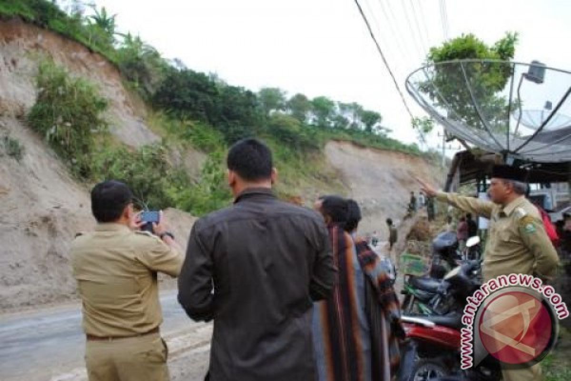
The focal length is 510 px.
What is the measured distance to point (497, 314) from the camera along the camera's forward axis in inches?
154

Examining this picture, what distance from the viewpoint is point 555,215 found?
8430 millimetres

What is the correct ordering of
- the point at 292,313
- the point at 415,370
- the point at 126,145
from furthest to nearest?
the point at 126,145, the point at 415,370, the point at 292,313

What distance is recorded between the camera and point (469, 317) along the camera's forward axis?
3.98 m

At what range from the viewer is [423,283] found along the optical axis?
4.80 metres

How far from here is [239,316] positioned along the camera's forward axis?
1.97m

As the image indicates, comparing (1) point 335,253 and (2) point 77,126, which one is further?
(2) point 77,126

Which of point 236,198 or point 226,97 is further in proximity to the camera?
point 226,97

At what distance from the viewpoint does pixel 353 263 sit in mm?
2914

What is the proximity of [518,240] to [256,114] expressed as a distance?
30948mm

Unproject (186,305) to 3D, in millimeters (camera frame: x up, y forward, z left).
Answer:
(-444, 1972, 385)

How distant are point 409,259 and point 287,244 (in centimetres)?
516

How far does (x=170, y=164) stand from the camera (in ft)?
67.8

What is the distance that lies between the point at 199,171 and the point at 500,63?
22.2 m

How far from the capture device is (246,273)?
77.3 inches

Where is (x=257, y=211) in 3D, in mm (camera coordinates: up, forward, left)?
(-83, 2043, 114)

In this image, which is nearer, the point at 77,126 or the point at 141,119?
the point at 77,126

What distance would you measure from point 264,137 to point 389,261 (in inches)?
1188

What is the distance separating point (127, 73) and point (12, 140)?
12.3m

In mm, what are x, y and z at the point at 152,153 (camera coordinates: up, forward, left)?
(1377, 18719, 4884)

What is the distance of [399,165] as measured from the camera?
48.2 metres

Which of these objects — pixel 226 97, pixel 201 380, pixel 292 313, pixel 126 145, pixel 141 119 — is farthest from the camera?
pixel 226 97

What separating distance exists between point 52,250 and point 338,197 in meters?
10.7
